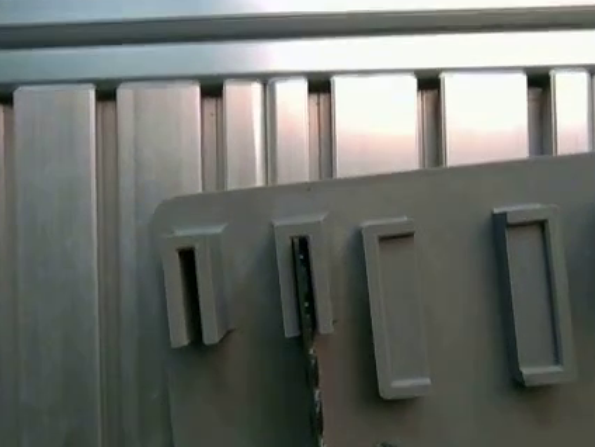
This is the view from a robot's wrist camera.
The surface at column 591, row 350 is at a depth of 19.7 centimeters.
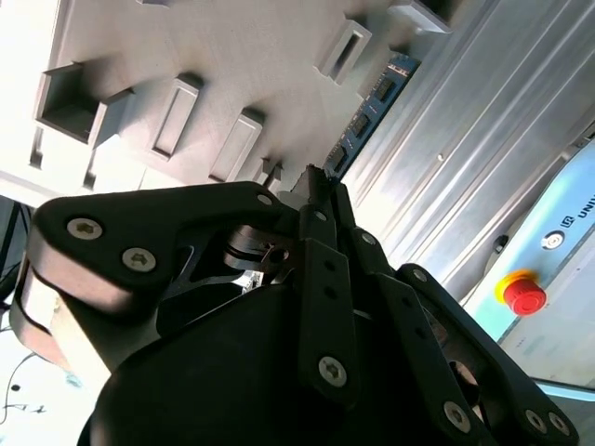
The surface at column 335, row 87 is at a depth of 25.4 centimeters.
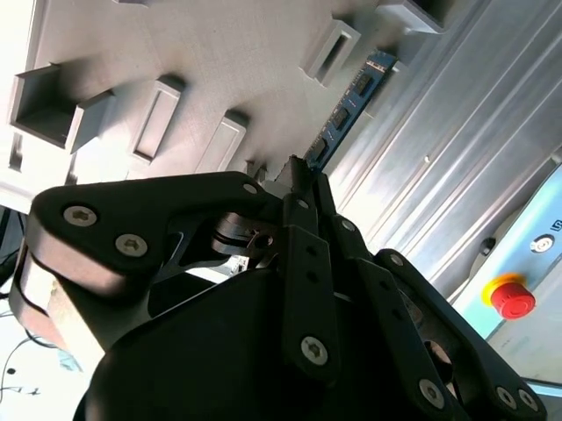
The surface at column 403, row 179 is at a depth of 27.6 centimeters.
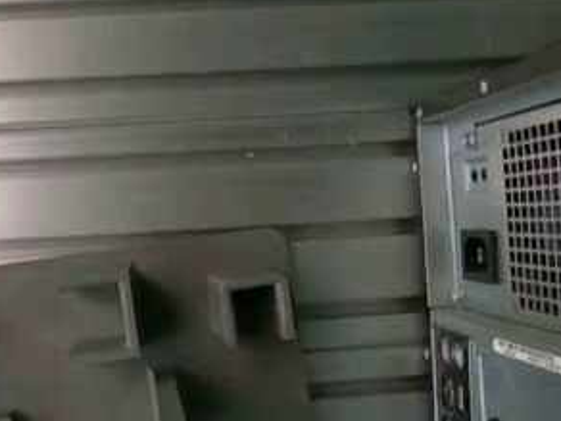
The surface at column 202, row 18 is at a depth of 38.1 centimeters.
